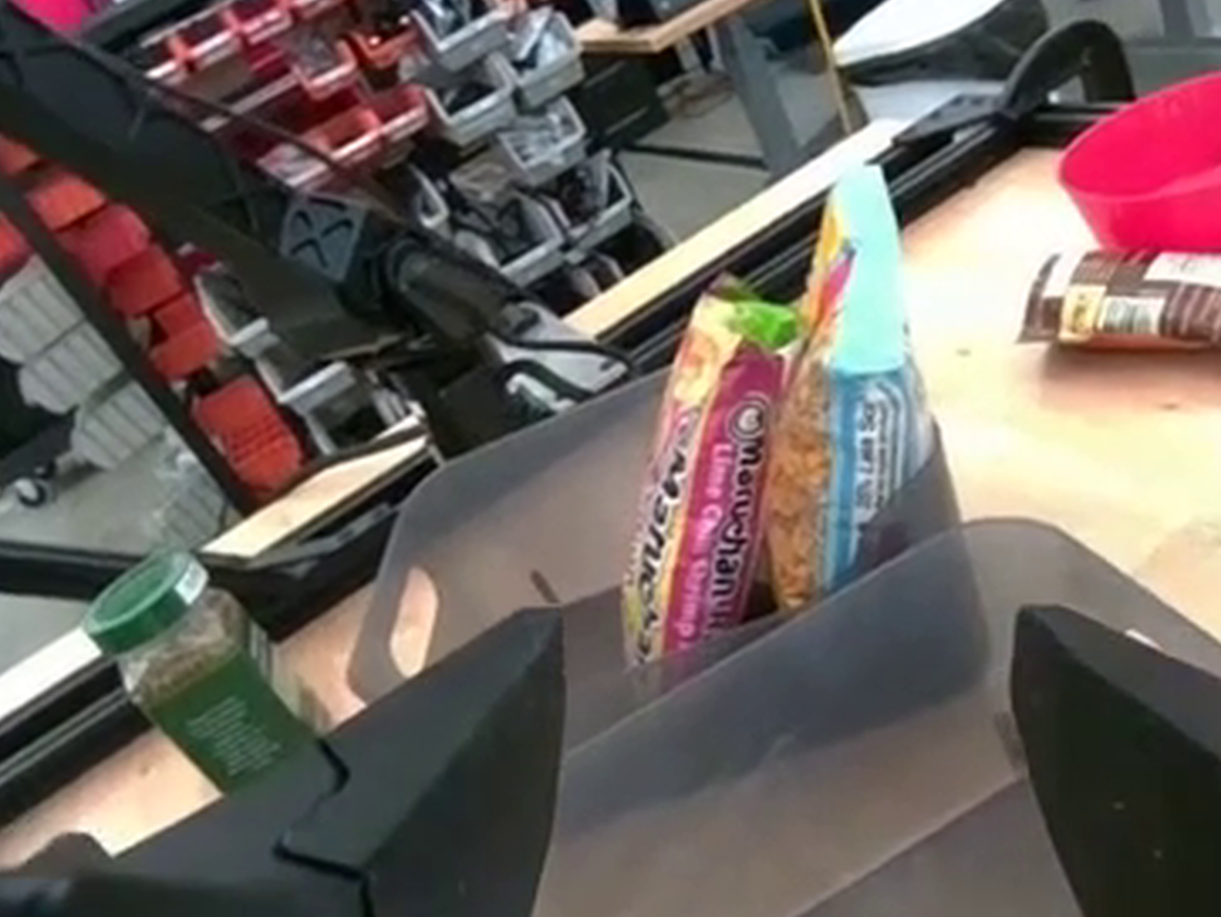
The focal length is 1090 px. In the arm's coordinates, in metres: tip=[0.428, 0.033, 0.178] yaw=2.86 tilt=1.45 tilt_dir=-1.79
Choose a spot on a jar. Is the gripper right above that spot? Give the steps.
Jar: at (207, 679)
Going straight down, the gripper lands: below the image
Gap right in the image ≈ -0.256 m
Gap up in the image ≈ 0.228 m
Image right, in the arm's axes = (cos(yaw), sin(yaw)) = (cos(2.86), sin(2.86)) = (-0.961, 0.278)
Image up, in the arm's axes = (-sin(yaw), cos(yaw)) = (-0.278, -0.961)
Move = gap right × image right + gap up × image up = -0.256 × (-0.961, 0.278) + 0.228 × (-0.278, -0.961) = (0.183, -0.290) m
Goal = tip + move = (0.428, 0.033) + (0.183, -0.290) = (0.611, -0.257) m
Distance to move = √(0.183² + (-0.290)²) = 0.343 m
Lined up (within 0.02 m)? 0.343 ≥ 0.02, so no
